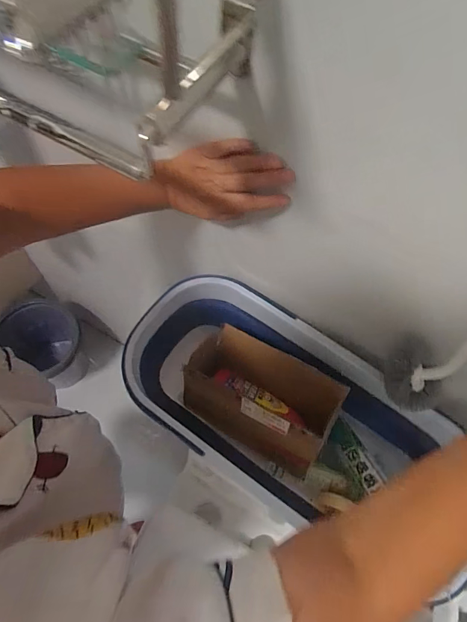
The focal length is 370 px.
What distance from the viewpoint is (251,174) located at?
0.400 m

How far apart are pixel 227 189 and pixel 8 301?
97.9 cm

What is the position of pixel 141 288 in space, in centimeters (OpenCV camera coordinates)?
(-28.9, -7.1, 117.0)

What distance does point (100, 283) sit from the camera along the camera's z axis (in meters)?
1.157

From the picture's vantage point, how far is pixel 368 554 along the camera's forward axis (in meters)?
0.260

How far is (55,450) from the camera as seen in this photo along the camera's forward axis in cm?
31.7

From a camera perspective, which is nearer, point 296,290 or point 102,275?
point 296,290

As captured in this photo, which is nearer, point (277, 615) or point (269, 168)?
point (277, 615)

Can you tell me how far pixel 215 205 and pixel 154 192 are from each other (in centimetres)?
7.1

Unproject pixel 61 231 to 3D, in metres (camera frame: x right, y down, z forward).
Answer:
(-0.194, -0.089, 0.421)

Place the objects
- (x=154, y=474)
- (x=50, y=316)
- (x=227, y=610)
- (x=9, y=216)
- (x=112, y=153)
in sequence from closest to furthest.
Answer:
(x=227, y=610)
(x=112, y=153)
(x=9, y=216)
(x=154, y=474)
(x=50, y=316)

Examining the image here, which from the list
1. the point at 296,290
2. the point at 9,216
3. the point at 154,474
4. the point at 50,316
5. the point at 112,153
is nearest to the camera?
the point at 112,153

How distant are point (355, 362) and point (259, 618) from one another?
414 millimetres

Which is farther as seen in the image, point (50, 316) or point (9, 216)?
point (50, 316)

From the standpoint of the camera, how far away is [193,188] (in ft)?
1.404

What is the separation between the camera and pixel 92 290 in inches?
45.90

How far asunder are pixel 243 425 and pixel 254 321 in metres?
0.175

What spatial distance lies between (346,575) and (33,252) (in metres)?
1.105

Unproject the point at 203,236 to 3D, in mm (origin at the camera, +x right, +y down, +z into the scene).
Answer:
(-87, -215, 1075)

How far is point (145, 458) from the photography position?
1095 millimetres

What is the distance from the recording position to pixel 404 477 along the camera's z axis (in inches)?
11.89

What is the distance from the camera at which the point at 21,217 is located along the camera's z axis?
387 millimetres

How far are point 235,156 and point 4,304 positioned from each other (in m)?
1.011
